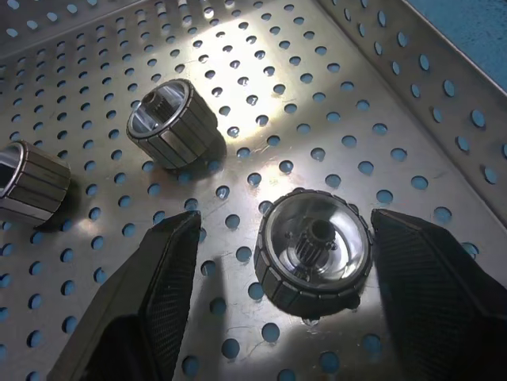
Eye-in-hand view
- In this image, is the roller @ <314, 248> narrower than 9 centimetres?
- Yes.
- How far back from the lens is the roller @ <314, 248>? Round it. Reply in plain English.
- It's about 9 centimetres away.
